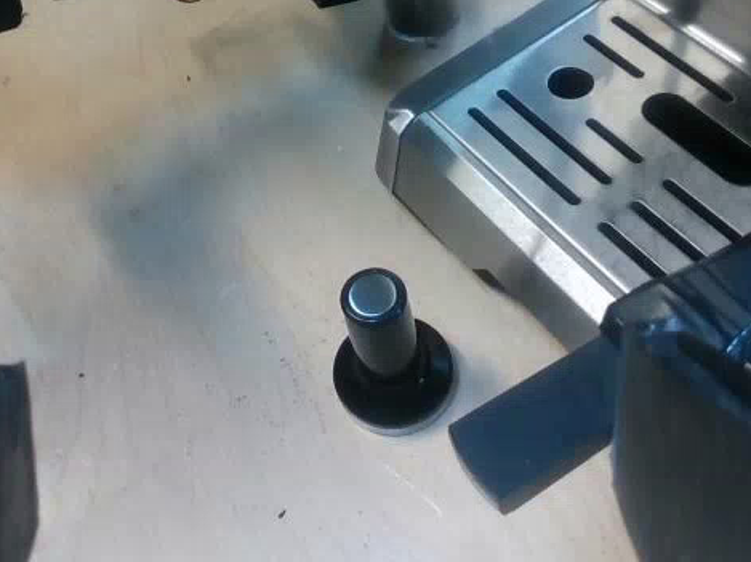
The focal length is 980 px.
Estimate the black knob at x=394, y=373's real width, not how big it looks in the image.
A. 2.7 in
B. 0.8 in
C. 1.2 in
D. 1.8 in
=> D. 1.8 in
